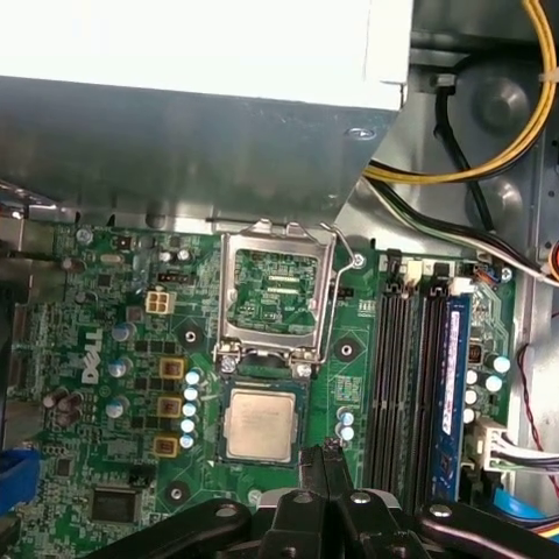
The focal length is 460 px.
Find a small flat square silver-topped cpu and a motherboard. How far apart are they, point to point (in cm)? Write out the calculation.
Small flat square silver-topped cpu: at (262, 423), depth ~ 21.7 cm
Motherboard: at (99, 351), depth ~ 22.2 cm
Gap across the image ~ 8.6 cm
Depth gap = 22.2 - 21.7 = 0.5 cm
Straight-line distance = sqrt(gap across the image**2 + depth gap**2) = sqrt(8.6**2 + 0.5**2) = 8.6 cm
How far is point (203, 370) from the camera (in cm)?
22.2
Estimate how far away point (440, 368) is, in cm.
21.7
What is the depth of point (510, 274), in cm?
22.4
